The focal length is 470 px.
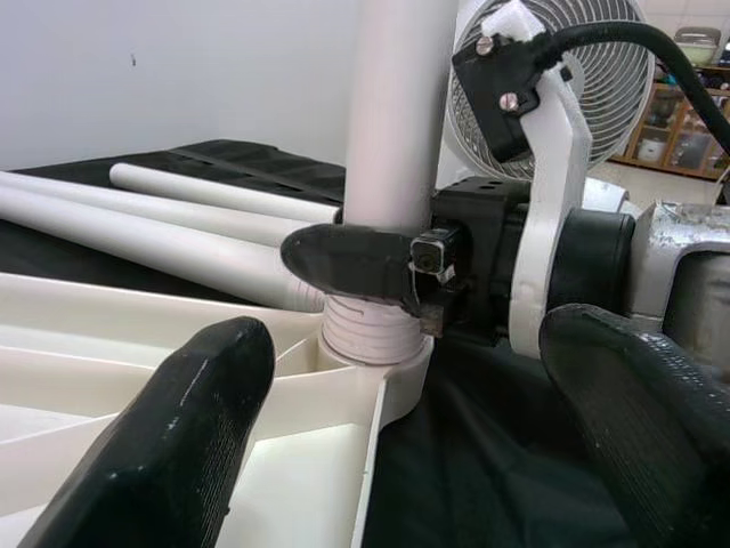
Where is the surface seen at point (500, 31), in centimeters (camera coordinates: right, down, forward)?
(4.0, -7.4, 14.0)

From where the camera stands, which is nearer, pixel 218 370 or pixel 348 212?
pixel 218 370

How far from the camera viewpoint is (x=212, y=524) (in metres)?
0.07

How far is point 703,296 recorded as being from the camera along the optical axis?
128mm

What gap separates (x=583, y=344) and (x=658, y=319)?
0.07 metres

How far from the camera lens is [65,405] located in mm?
167

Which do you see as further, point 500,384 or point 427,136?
point 500,384

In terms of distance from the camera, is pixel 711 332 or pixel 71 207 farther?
pixel 71 207

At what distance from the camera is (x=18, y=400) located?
16.8 centimetres

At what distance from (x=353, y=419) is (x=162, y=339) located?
0.308 ft

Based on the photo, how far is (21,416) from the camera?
6.42 inches

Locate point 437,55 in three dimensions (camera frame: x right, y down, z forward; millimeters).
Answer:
(23, -73, 155)

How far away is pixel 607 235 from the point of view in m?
0.14

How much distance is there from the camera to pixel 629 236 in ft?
0.47

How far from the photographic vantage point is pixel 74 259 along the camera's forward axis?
1.032ft

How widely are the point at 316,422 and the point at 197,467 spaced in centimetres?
11.2

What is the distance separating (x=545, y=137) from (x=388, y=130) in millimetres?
50

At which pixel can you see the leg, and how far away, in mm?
(395, 125), 154 mm
